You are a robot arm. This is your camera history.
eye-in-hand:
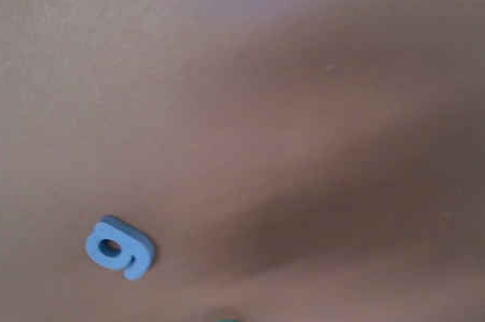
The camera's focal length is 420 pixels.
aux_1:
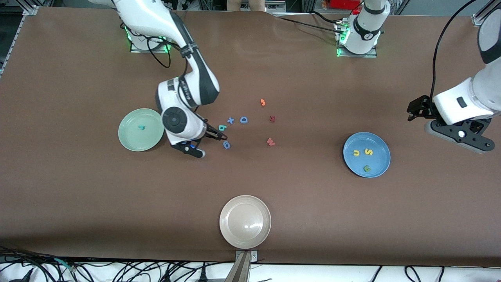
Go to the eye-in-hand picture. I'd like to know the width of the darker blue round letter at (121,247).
~0.034 m

